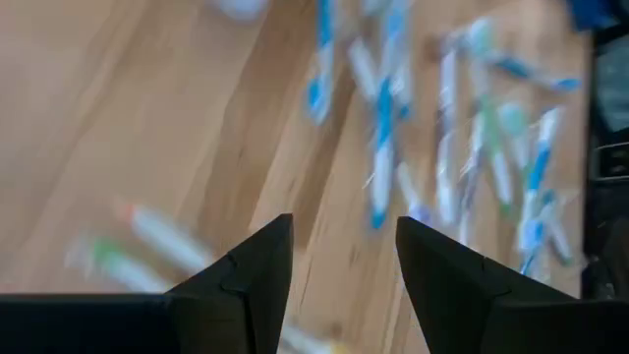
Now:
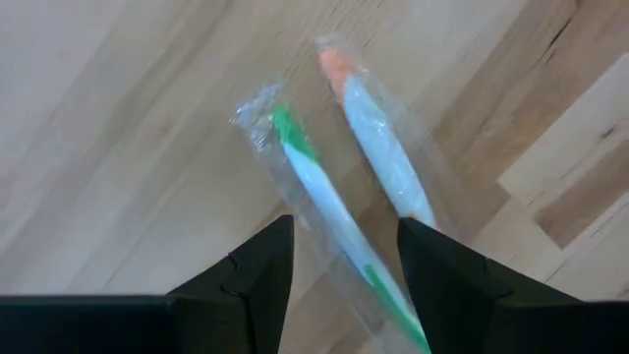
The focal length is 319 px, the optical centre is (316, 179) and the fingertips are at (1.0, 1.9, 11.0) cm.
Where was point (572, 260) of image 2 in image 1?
[313, 261]
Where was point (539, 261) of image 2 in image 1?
[296, 267]
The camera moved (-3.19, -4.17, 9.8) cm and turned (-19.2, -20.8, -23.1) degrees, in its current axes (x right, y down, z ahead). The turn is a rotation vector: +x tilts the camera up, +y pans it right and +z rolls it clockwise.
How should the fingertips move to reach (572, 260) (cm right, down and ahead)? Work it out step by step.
Match in image 1: (313, 261)
Lens distortion: small
Corrected for the turn = (313, 261) rotated by (19.2, 20.8, 23.1) degrees = (418, 171)
Disparity in x = 418 − 572 = -154 px
Pixels from centre = 418 − 316 = 102 px
Depth = (focal length × move right − pixels from centre × move ahead) ÷ disparity = (319 × (-3.19) − 102 × 9.8) ÷ (-154) = (-1017.61 − 999.6) ÷ (-154) = -2017.21 ÷ (-154) = 13.1 cm
Right of the camera ≈ 10.7 cm
Down from the camera ≈ 3.3 cm
From the fingertips = (right, down, depth) − fingertips = (10.7, 3.3, 13.1) − (1.0, 1.9, 11.0) = (9.7, 1.4, 2.1) cm
Between the fingers? no
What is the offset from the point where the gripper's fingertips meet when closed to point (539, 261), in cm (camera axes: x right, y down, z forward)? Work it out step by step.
Match in image 1: (296, 267)
Lens distortion: small
Corrected for the turn = (296, 267) rotated by (19.2, 20.8, 23.1) degrees = (399, 169)
Disparity in x = 399 − 539 = -140 px
Pixels from centre = 399 − 316 = 83 px
Depth = (focal length × move right − pixels from centre × move ahead) ÷ disparity = (319 × (-3.19) − 83 × 9.8) ÷ (-140) = (-1017.61 − 813.4) ÷ (-140) = -1831.01 ÷ (-140) = 13.1 cm
Right of the camera = (x − centre x) × depth ÷ focal length = (539 − 316) × 13.1 ÷ 319 = 9.2 cm
Down from the camera = (y − centre y) × depth ÷ focal length = (261 − 179) × 13.1 ÷ 319 = 3.4 cm
From the fingertips = (right, down, depth) − fingertips = (9.2, 3.4, 13.1) − (1.0, 1.9, 11.0) = (8.2, 1.5, 2.1) cm
Between the fingers? no
